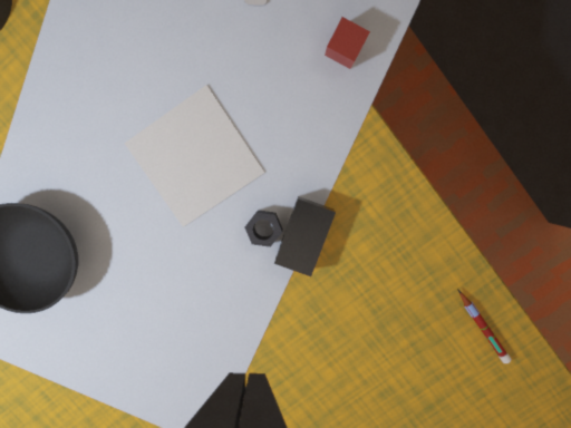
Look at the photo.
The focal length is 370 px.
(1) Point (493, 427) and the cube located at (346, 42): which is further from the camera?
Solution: point (493, 427)
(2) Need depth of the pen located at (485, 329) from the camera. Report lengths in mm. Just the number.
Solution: 370
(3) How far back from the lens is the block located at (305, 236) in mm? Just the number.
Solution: 346
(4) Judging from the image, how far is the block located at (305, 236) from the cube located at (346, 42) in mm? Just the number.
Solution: 175
